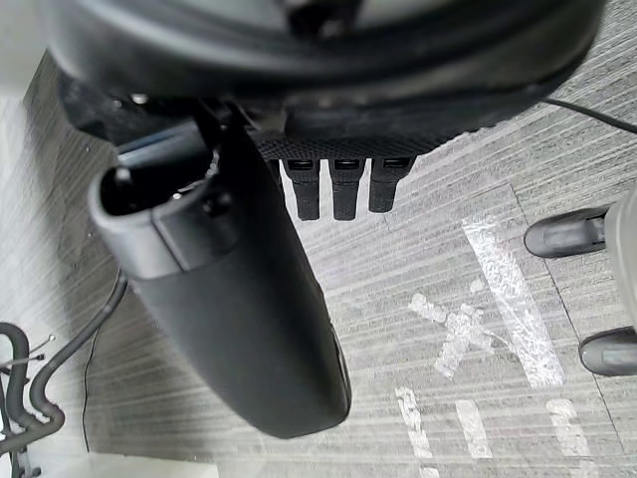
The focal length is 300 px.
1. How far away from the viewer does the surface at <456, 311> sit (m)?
around 0.595 m
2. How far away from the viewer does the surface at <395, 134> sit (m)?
around 0.064 m
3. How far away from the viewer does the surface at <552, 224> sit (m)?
around 0.487 m
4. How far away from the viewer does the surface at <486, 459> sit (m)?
around 0.578 m
